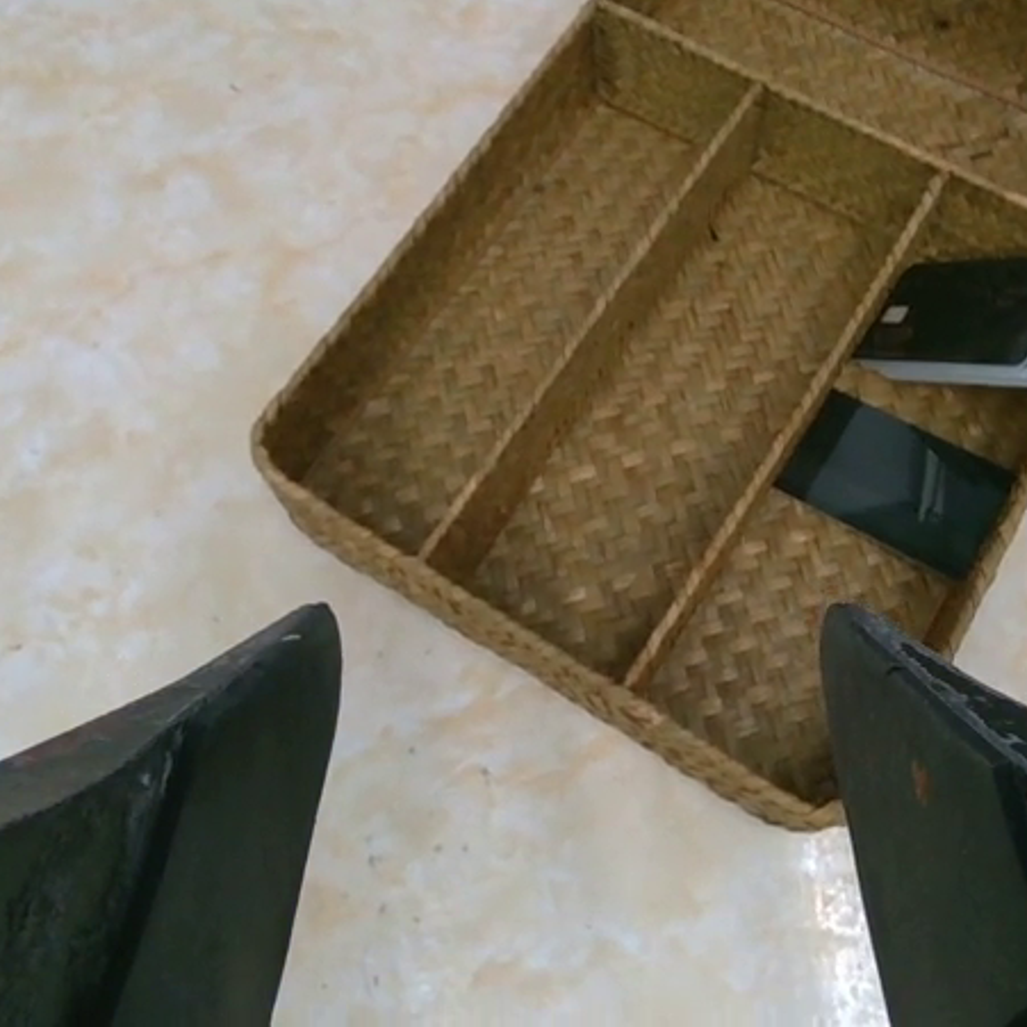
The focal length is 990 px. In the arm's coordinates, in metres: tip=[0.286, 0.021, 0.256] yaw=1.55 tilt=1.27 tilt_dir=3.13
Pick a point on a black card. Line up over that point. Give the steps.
Black card: at (877, 474)
Going straight down, the gripper lands at: (614, 791)
Error right in the image ≈ 0.108 m
Error up in the image ≈ 0.122 m
Image right, in the arm's axes = (cos(yaw), sin(yaw)) = (cos(1.55), sin(1.55)) = (0.021, 1.000)
Image up, in the arm's axes = (-sin(yaw), cos(yaw)) = (-1.000, 0.021)
Move = error right × image right + error up × image up = 0.108 × (0.021, 1.000) + 0.122 × (-1.000, 0.021) = (-0.120, 0.111) m
Target = tip + move = (0.286, 0.021) + (-0.120, 0.111) = (0.166, 0.132) m
Length of the move = √((-0.120)² + 0.111²) = 0.163 m
Lined up to begin with (within 0.02 m)? 0.163 ≥ 0.02, so no
